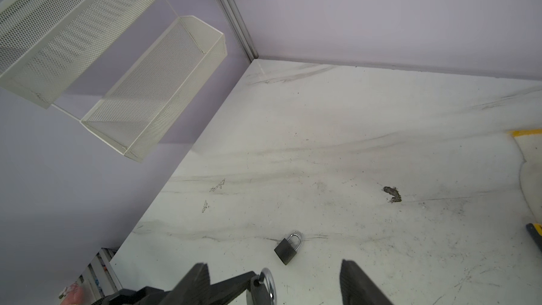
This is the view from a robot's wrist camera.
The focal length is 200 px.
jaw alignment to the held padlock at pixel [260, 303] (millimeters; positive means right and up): -8, -70
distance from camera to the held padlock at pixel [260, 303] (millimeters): 149
